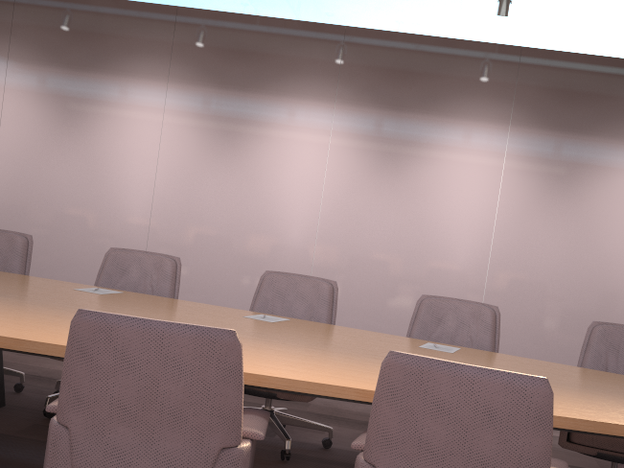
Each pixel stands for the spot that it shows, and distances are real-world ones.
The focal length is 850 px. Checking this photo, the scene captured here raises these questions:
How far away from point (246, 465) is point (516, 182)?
214 inches

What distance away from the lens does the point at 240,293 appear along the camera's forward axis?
7.79m

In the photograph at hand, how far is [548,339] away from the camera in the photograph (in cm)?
738

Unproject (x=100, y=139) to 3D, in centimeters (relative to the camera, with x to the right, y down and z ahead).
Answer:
(-196, -87, 799)

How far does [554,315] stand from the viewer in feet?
24.2

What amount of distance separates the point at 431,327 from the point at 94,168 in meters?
4.33

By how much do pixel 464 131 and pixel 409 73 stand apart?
709mm

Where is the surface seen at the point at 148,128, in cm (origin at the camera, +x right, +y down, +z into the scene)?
(-150, -97, 793)

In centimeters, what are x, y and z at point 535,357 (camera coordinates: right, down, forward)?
(197, 109, 739)

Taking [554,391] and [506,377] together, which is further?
[554,391]

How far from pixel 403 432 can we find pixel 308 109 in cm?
559

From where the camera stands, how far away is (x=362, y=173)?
25.0ft

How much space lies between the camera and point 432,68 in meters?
7.55

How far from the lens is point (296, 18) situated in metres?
8.07

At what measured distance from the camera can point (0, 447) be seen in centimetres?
407

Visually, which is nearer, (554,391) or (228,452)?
(228,452)

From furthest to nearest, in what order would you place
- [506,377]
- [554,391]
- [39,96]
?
[39,96] → [554,391] → [506,377]

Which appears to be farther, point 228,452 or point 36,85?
point 36,85

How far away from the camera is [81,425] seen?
2.42 metres

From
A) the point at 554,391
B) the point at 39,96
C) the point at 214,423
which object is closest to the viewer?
the point at 214,423

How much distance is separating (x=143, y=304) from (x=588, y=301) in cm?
448

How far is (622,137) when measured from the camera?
7.30 meters

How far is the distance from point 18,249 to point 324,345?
8.14ft
